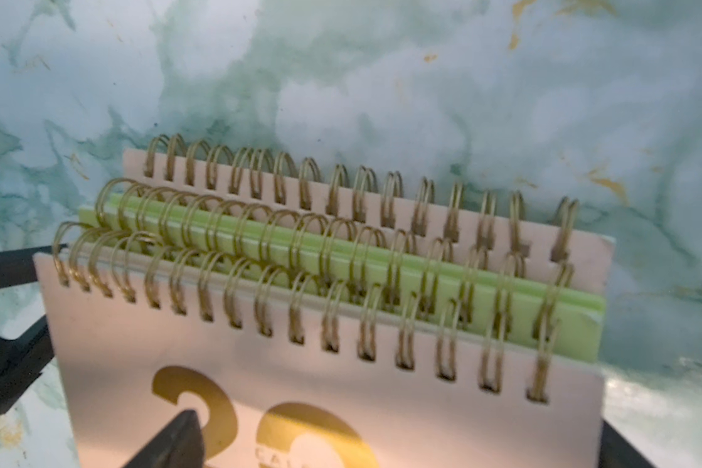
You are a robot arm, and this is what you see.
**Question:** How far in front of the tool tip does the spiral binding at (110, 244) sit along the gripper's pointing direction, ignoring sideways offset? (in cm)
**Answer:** 3.7cm

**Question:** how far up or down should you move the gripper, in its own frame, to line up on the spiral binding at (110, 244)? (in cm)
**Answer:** 2.3cm up

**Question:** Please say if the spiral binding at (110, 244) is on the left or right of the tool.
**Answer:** Left

